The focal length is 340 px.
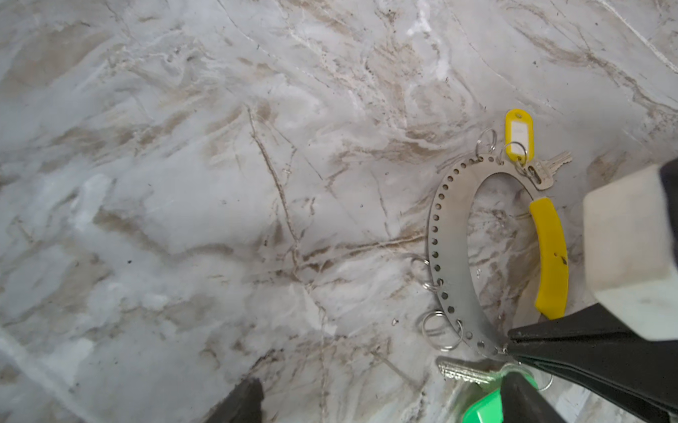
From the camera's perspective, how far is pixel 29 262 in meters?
0.181

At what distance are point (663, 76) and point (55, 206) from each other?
0.518 metres

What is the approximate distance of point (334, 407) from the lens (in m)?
0.174

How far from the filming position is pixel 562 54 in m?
0.299

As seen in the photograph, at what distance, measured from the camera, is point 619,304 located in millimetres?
74

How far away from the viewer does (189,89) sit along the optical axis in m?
0.226

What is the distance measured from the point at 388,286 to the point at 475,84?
0.178 meters

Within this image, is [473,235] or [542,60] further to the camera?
[542,60]

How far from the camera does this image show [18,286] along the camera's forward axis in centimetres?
17.6

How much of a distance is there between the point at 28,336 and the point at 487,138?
0.941ft

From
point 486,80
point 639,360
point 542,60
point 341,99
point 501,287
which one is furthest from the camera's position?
point 542,60

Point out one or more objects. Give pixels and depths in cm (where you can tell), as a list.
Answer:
- green key (463, 370): 18.7 cm
- yellow key (547, 168): 24.7 cm
- table (165, 98): 22.2 cm
- keyring (446, 228)

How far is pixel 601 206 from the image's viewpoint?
82 millimetres

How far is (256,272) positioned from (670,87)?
0.436 m

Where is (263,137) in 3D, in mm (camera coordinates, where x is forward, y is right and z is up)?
(222, -47, 44)

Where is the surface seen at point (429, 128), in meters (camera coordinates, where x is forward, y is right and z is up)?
(0.243, 0.068, 0.057)

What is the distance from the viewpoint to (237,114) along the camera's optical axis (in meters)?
0.224

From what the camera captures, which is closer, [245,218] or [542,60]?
[245,218]
